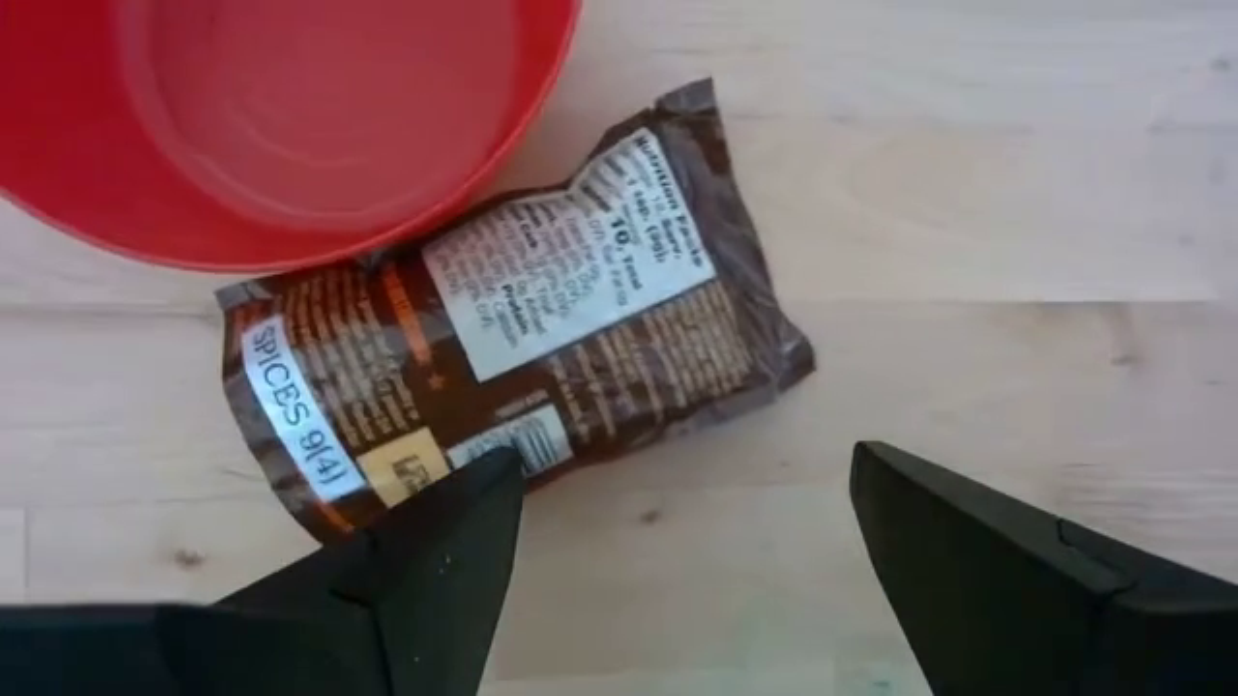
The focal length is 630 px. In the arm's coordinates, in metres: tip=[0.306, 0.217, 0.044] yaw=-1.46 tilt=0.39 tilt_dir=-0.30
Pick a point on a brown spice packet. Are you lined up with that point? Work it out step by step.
Brown spice packet: pixel (523, 318)
Spot straight below the gripper: (648, 442)
Offset right in the picture: about -0.027 m
Offset up in the picture: about 0.026 m
Picture right, in the arm's axes = (cos(yaw), sin(yaw)) = (cos(-1.46), sin(-1.46)) = (0.111, -0.994)
Picture up, in the arm's axes = (-sin(yaw), cos(yaw)) = (0.994, 0.111)
Move = offset right * picture right + offset up * picture up = -0.027 * (0.111, -0.994) + 0.026 * (0.994, 0.111) = (0.023, 0.030) m
Target = tip + move = (0.306, 0.217) + (0.023, 0.030) = (0.329, 0.247) m
Length of the move = sqrt(0.023^2 + 0.030^2) = 0.038 m
Lined up (within 0.02 m)? 0.038 >= 0.02, so no
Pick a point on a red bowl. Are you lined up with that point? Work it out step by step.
Red bowl: pixel (310, 116)
Spot straight below the gripper: (648, 442)
Offset right in the picture: about -0.075 m
Offset up in the picture: about 0.074 m
Picture right, in the arm's axes = (cos(yaw), sin(yaw)) = (cos(-1.46), sin(-1.46)) = (0.111, -0.994)
Picture up, in the arm's axes = (-sin(yaw), cos(yaw)) = (0.994, 0.111)
Move = offset right * picture right + offset up * picture up = -0.075 * (0.111, -0.994) + 0.074 * (0.994, 0.111) = (0.065, 0.083) m
Target = tip + move = (0.306, 0.217) + (0.065, 0.083) = (0.371, 0.300) m
Length of the move = sqrt(0.065^2 + 0.083^2) = 0.105 m
Lined up (within 0.02 m)? 0.105 >= 0.02, so no
